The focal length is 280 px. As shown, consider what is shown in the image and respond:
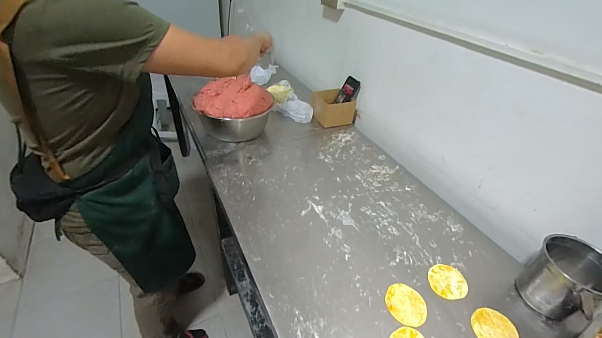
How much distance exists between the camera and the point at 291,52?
1504mm

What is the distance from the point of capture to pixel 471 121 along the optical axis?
760 millimetres

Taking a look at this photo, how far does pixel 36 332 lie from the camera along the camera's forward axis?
1198 millimetres

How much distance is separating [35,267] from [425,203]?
1.765 meters

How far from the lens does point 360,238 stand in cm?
72.1

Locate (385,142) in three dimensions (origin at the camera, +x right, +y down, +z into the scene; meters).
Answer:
(0.318, -0.101, 1.066)

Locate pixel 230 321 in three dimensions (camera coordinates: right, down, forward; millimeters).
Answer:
(-315, 684, 1272)

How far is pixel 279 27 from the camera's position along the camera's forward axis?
1519 mm

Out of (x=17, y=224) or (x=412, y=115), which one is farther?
(x=17, y=224)

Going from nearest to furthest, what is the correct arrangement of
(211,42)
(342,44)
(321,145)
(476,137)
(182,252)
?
(211,42)
(476,137)
(182,252)
(321,145)
(342,44)

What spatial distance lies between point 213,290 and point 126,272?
2.336 feet

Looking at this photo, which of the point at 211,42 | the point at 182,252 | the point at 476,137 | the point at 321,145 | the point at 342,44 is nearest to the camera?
the point at 211,42

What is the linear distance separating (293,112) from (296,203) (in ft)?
1.632

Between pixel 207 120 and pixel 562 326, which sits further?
pixel 207 120

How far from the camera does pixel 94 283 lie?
1310 millimetres

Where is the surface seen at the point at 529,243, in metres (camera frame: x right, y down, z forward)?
(0.574, 0.188, 0.712)

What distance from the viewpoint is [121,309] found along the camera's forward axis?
48.94 inches

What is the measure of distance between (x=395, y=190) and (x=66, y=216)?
0.851 metres

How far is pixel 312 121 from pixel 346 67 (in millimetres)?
266

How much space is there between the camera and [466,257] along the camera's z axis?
70.0 cm

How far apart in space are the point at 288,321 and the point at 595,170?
675 mm

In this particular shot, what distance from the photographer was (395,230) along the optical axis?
75.2cm
